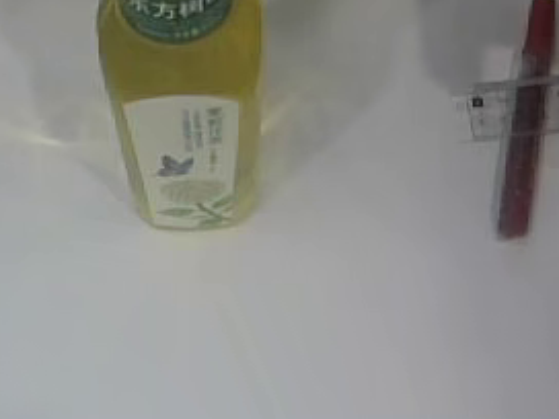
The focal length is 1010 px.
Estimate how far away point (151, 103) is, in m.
0.37
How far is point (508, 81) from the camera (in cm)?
50.6
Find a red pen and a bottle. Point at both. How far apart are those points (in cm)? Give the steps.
Red pen: pixel (541, 31), depth ~ 50.4 cm
Bottle: pixel (179, 23), depth ~ 34.2 cm
Difference in the image plane ~ 18.1 cm
Depth difference = 50.4 - 34.2 = 16.2 cm
Distance = sqrt(difference in the image plane**2 + depth difference**2) = sqrt(18.1**2 + 16.2**2) = 24.3 cm
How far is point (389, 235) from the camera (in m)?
0.49
